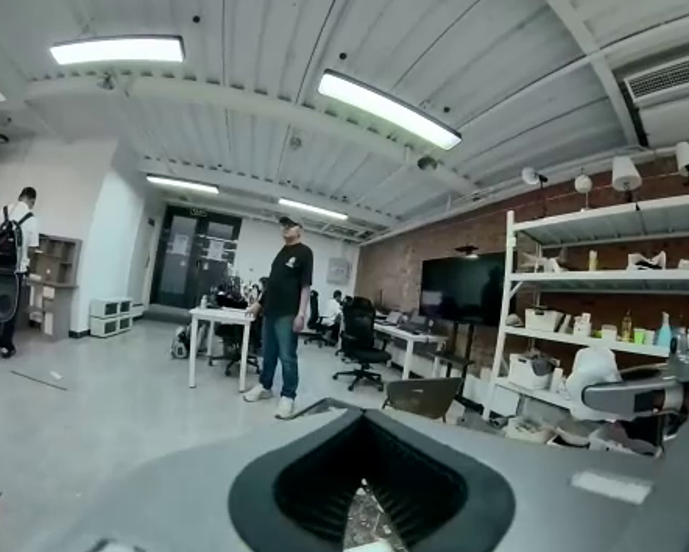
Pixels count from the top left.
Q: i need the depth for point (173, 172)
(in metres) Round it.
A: I'd estimate 3.36 metres.
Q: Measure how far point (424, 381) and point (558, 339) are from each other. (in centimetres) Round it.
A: That's roughly 100 centimetres.
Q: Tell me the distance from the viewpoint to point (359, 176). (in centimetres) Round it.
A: That's 344 centimetres.
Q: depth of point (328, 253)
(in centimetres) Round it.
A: It's roughly 555 centimetres from the lens.
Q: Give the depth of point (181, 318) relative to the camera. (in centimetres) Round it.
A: The depth is 464 centimetres.
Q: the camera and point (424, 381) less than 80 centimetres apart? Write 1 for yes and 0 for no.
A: 0
